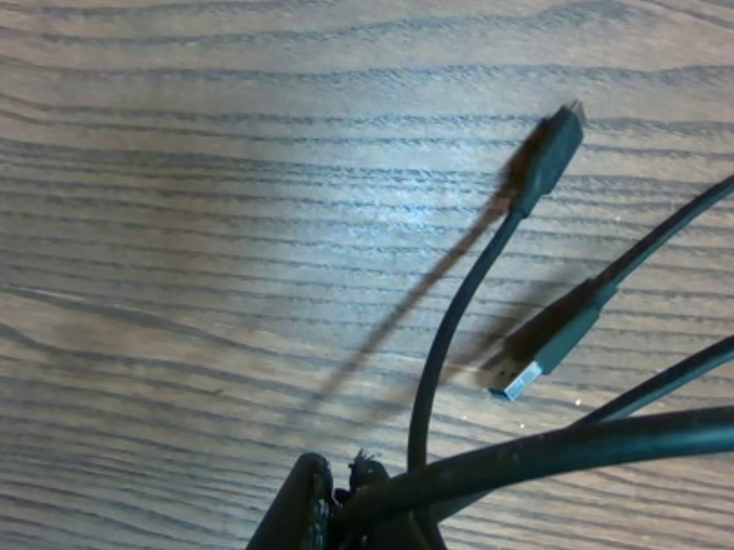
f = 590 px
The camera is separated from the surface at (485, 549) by 7 inches.
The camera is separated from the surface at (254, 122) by 7 inches.
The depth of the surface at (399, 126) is 7 inches.
